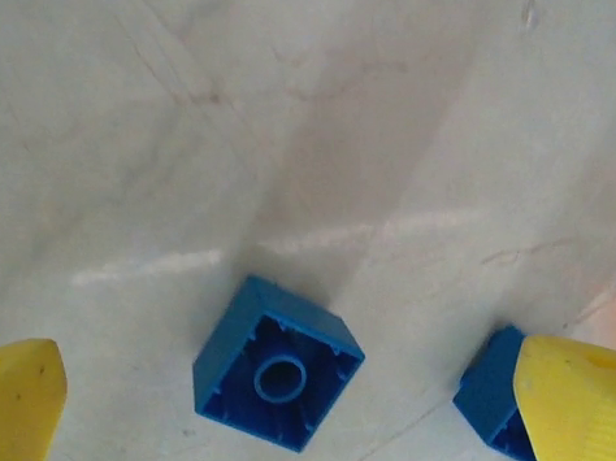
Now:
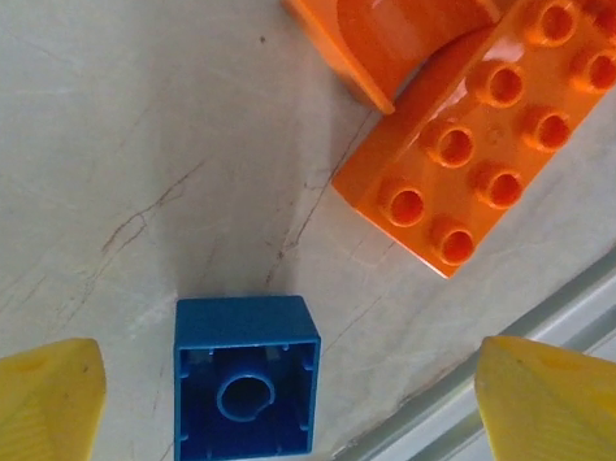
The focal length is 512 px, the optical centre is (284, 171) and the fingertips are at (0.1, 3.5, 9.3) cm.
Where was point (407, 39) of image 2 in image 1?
out of view
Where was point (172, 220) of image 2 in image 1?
[530, 265]
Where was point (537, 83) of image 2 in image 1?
out of view
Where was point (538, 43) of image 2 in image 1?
out of view
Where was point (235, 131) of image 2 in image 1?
[600, 231]
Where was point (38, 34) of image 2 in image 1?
[554, 107]
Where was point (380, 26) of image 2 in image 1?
out of view
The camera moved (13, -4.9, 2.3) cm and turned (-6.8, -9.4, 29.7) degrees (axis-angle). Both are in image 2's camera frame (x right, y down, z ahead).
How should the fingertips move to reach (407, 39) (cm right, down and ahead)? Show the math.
In image 1: out of view, so can't triangulate
Depth ≈ 11.4 cm
Right of the camera = (x - centre x) · depth / focal length = (407 - 284) · 11.4 / 512 = 2.7 cm
Down from the camera = (y - centre y) · depth / focal length = (39 - 171) · 11.4 / 512 = -2.9 cm
Offset = (right, down, depth) - fingertips = (2.7, -2.9, 11.4) - (0.1, 3.5, 9.3) = (2.6, -6.4, 2.1) cm
Between the fingers? no
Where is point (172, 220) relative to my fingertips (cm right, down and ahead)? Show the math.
In image 1: (530, 265)
Lens distortion: small
With the camera's turn undone = (530, 265) rotated by (6.8, 9.4, -29.7) degrees = (640, 42)
Parallax in x = 640 - 172 = 468 px
Pixels from centre = 640 - 284 = 356 px
Depth = (focal length · move right - pixels from centre · move ahead) / parallax = (512 · 13 - 356 · 2.3) / 468 = (6656 - 818.8) / 468 = 5837.2 / 468 = 12.5 cm
Right of the camera = (x - centre x) · depth / focal length = (172 - 284) · 12.5 / 512 = -2.7 cm
Down from the camera = (y - centre y) · depth / focal length = (220 - 171) · 12.5 / 512 = 1.2 cm
Offset = (right, down, depth) - fingertips = (-2.7, 1.2, 12.5) - (0.1, 3.5, 9.3) = (-2.8, -2.3, 3.2) cm
Between the fingers? no
